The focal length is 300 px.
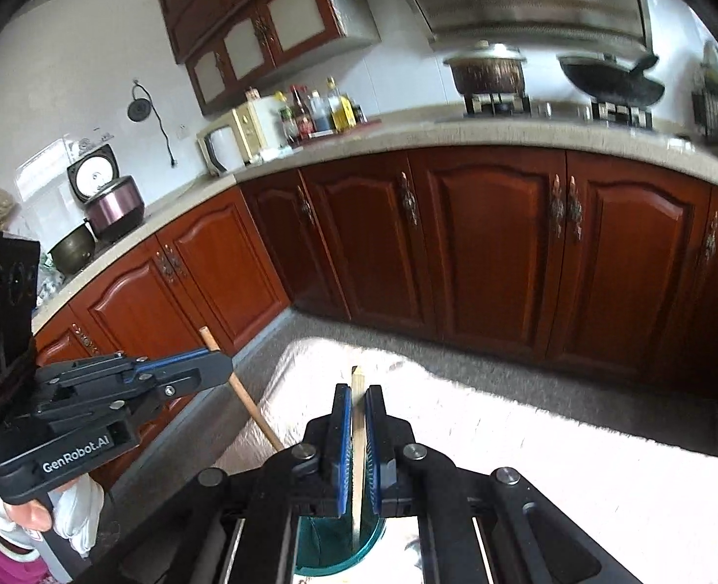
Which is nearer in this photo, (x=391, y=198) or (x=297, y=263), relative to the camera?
(x=391, y=198)

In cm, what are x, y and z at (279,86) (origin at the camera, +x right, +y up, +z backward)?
(-44.4, 119.1, -139.4)

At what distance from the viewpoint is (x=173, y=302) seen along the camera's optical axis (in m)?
1.037

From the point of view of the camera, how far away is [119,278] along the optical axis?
83.5cm

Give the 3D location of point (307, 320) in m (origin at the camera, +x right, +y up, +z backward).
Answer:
(-0.264, -0.145, -1.517)

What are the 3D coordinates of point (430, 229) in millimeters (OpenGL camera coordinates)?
(206, 181, -839)

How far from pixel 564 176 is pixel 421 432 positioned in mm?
620

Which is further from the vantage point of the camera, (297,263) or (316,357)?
(297,263)

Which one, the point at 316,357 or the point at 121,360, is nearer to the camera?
the point at 121,360

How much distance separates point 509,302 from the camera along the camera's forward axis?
82.4 centimetres

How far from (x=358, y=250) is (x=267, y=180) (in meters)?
0.461

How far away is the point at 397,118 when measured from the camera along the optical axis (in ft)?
3.687

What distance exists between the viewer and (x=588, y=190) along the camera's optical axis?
50.8cm

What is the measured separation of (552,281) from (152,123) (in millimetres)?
1970

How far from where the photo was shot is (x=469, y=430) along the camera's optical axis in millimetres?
289

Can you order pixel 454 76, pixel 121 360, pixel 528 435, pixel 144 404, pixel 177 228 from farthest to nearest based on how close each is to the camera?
pixel 177 228, pixel 454 76, pixel 528 435, pixel 121 360, pixel 144 404

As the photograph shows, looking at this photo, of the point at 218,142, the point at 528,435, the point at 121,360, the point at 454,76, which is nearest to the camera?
the point at 121,360

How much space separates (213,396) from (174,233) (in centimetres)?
76.0

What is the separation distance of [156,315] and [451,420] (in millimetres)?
1122

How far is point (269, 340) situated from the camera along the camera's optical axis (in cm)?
147.0

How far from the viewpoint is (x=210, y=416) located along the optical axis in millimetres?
1137

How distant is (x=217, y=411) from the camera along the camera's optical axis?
45.52 inches

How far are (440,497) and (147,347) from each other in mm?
1246
